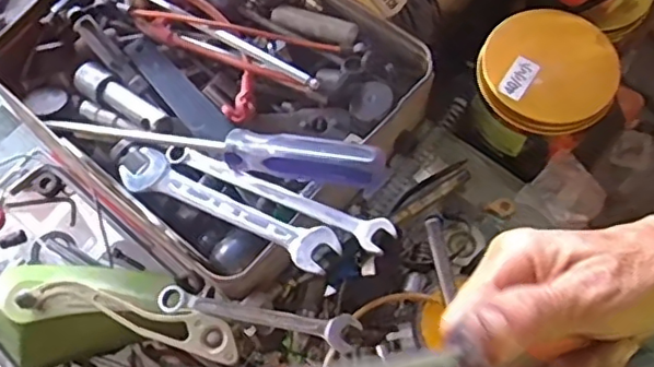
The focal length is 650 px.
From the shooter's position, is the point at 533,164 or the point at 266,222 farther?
the point at 533,164

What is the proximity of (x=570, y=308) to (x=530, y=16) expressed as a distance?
0.230 metres

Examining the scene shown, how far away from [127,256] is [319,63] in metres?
0.182

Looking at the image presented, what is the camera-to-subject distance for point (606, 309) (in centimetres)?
26.0

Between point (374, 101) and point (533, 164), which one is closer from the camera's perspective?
point (374, 101)

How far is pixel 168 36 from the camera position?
0.436 m

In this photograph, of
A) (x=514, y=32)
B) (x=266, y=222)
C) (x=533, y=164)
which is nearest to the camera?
(x=266, y=222)

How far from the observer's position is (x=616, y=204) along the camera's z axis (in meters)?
0.543

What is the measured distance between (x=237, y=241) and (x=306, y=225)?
0.046 m

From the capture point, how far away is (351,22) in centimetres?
45.2

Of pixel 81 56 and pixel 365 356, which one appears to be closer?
pixel 365 356

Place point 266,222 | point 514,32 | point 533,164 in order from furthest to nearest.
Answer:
point 533,164, point 514,32, point 266,222

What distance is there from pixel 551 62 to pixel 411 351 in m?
0.199

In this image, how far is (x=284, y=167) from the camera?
370mm

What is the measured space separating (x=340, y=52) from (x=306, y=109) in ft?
0.149

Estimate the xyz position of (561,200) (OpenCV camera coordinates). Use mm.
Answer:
(151, 11, 418)

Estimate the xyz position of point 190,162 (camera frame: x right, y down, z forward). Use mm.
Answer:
(-84, -13, 402)

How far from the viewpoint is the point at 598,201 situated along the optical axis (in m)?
0.429

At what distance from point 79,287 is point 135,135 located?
0.099 meters

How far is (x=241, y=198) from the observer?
388 millimetres

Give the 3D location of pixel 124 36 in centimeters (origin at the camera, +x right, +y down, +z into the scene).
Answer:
(-14.2, -10.3, 45.5)

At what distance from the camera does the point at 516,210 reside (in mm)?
425

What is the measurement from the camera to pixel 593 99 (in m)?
0.395
